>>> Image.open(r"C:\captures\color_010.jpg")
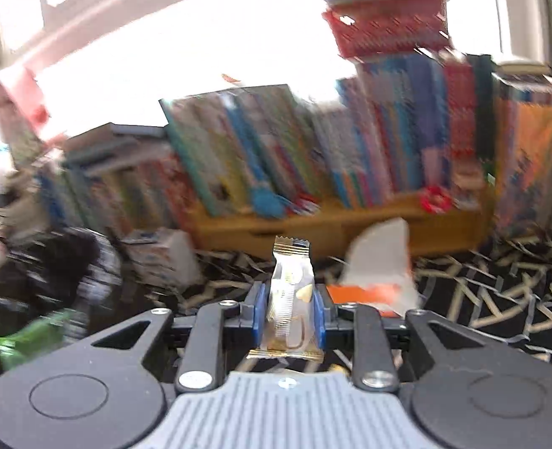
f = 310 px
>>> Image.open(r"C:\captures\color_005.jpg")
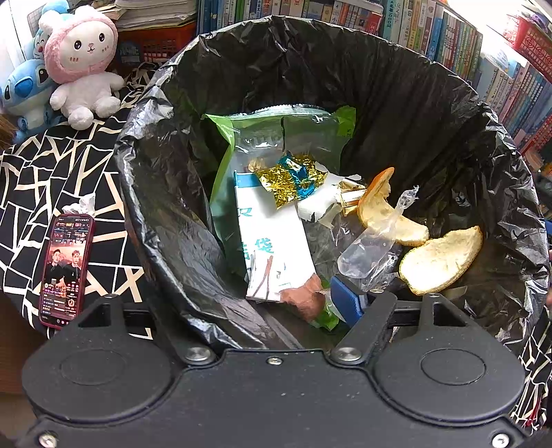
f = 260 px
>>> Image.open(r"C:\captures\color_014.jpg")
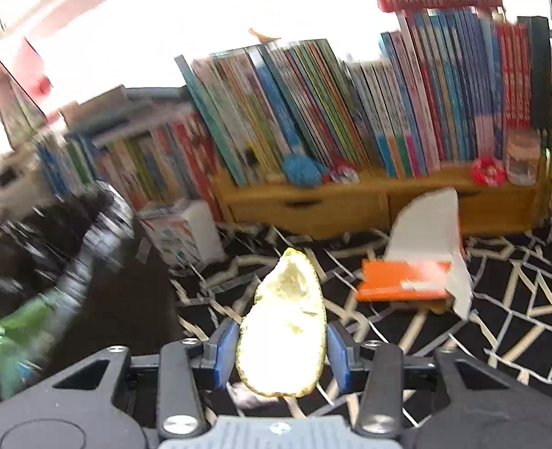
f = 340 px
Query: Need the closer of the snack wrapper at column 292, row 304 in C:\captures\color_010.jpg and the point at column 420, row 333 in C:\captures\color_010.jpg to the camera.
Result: The point at column 420, row 333 in C:\captures\color_010.jpg
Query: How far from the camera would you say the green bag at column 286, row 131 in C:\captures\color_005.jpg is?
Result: About 22.7 centimetres
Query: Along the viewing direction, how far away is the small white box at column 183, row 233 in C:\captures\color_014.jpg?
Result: About 51.1 centimetres
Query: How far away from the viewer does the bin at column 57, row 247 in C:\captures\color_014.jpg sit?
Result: About 30.9 centimetres
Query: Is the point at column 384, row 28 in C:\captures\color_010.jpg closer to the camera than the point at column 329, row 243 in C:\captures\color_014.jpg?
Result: Yes
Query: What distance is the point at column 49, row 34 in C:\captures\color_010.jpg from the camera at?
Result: About 50.4 centimetres
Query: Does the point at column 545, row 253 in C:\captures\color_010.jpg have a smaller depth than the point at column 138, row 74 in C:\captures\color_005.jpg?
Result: Yes
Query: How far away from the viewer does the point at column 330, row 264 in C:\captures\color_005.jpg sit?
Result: About 22.2 centimetres
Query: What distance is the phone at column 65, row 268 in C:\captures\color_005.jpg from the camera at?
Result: About 25.9 centimetres
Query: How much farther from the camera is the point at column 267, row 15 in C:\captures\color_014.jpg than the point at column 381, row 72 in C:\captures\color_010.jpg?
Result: 9.9 centimetres
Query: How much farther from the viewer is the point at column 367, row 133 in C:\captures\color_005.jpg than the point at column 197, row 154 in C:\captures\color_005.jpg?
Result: About 7.4 centimetres
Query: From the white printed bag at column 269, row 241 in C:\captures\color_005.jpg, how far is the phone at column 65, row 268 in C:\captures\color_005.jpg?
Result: About 27.6 centimetres
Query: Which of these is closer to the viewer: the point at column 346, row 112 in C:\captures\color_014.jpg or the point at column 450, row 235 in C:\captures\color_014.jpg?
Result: The point at column 450, row 235 in C:\captures\color_014.jpg
